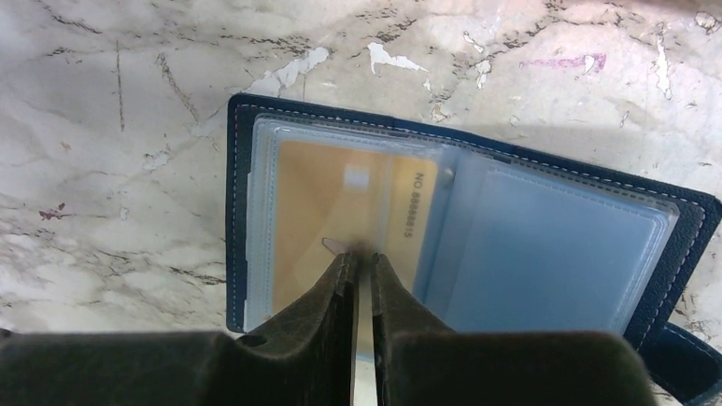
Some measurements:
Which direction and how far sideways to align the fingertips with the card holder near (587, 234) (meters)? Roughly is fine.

right 0.07 m

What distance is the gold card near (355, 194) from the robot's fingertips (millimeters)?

about 26 mm

